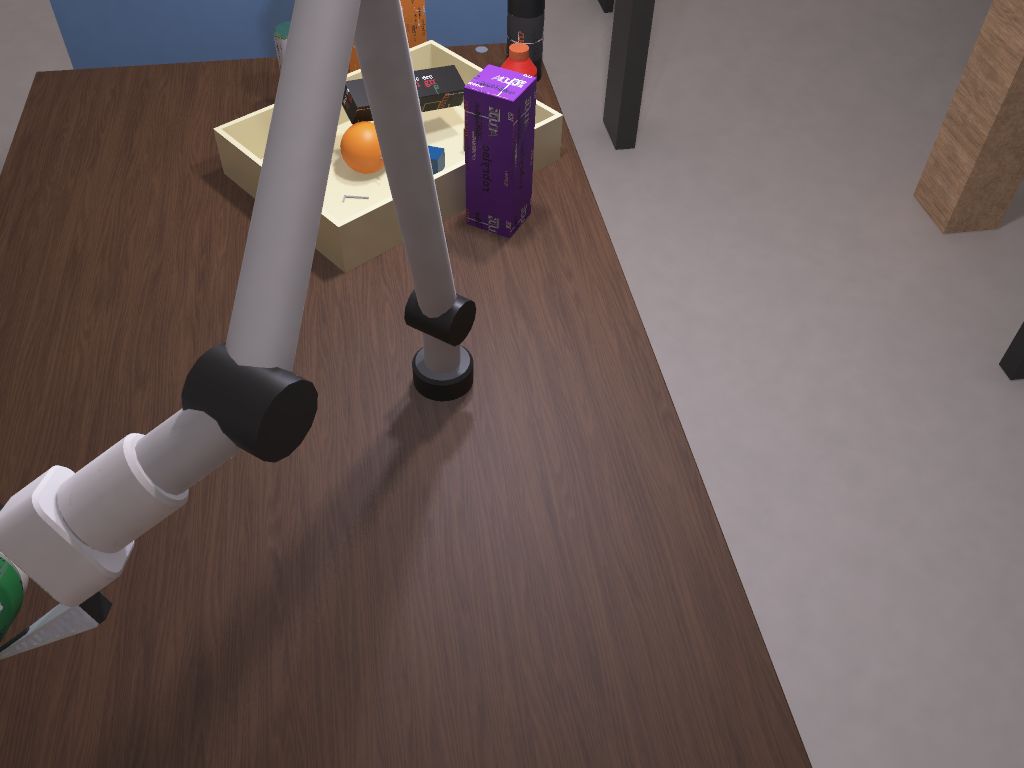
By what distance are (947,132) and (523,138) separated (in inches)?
72.78

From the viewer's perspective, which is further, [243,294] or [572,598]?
[572,598]

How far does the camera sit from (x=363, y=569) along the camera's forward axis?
0.918 m

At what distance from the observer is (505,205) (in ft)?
4.067

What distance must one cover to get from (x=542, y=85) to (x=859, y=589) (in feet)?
3.774

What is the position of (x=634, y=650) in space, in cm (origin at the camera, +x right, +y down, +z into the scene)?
(11.4, 24.9, 86.5)

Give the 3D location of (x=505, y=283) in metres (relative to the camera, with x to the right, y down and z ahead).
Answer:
(-0.009, -0.131, 1.213)

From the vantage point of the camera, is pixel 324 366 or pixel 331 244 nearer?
pixel 324 366

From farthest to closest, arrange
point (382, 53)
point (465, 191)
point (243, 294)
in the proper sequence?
point (465, 191)
point (382, 53)
point (243, 294)

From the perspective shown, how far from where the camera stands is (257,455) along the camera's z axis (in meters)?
0.540

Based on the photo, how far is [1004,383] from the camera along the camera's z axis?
88.21 inches

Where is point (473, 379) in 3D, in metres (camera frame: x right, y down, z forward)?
(-0.045, -0.005, 1.087)

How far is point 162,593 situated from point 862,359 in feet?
6.090

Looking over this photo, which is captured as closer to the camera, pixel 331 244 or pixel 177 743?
pixel 177 743

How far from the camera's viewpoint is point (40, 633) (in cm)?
58.6

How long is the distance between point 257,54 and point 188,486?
1.494m

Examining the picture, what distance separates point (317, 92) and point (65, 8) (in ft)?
4.672

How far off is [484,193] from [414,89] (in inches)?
19.10

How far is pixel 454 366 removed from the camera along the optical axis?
105.3 cm

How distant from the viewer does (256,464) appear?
1.003 m

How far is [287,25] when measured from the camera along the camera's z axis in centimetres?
140.0

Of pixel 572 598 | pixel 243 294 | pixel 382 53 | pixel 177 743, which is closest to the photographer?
pixel 243 294

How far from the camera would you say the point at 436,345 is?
3.350 feet
